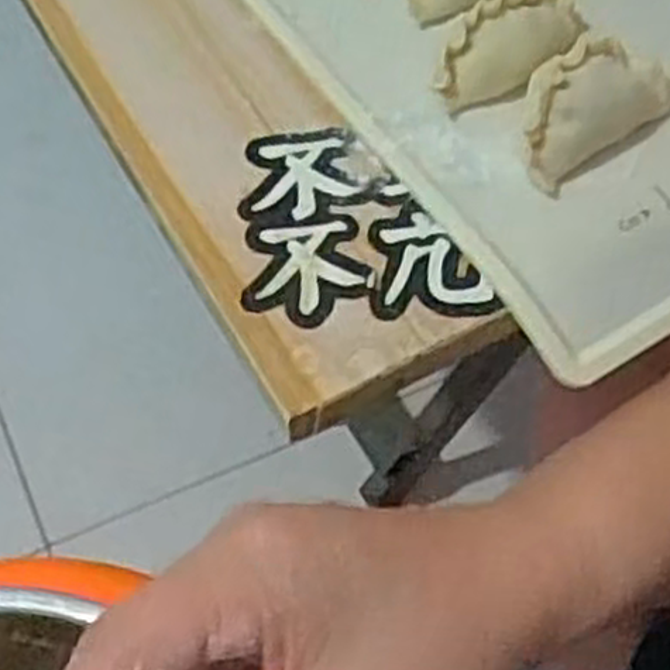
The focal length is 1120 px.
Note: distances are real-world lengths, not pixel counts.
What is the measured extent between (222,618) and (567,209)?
0.536 feet

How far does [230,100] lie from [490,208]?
0.306 feet

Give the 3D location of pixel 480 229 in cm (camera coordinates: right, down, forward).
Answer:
(4.4, -3.2, 33.2)

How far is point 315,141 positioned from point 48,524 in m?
0.570

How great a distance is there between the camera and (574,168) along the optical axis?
340mm

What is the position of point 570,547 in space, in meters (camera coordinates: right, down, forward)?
(0.060, 0.054, 0.279)

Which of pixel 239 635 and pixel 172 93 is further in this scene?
pixel 172 93

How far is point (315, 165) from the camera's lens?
1.150ft

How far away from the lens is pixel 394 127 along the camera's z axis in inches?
13.96

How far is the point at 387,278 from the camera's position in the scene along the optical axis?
1.074 ft

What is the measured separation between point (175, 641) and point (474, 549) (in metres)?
0.076

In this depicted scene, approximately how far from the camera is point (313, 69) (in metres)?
0.370

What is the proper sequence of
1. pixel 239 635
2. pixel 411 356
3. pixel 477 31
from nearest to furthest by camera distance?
1. pixel 239 635
2. pixel 411 356
3. pixel 477 31

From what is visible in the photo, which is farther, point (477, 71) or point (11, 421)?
point (11, 421)

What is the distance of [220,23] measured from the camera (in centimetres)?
38.3

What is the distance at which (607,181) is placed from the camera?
1.119 ft

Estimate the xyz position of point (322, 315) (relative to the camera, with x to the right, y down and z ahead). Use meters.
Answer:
(-0.003, -0.006, 0.325)

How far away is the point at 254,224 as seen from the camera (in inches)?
13.30

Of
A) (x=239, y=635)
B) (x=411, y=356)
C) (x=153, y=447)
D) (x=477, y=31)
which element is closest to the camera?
(x=239, y=635)

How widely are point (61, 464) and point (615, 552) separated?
0.619m

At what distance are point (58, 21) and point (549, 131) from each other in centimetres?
17.3

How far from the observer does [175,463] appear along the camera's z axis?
840 millimetres

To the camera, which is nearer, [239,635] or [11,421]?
[239,635]
